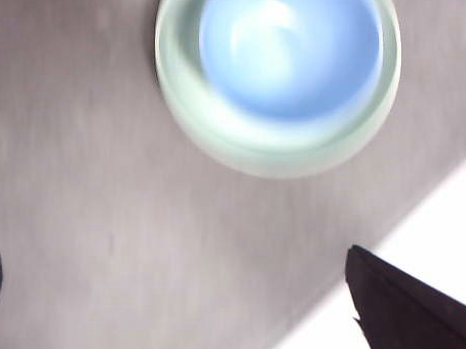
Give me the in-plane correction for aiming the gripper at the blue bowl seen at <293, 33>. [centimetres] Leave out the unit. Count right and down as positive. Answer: (+9.7, -2.5)
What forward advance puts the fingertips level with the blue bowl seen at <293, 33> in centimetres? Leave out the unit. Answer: 29.7
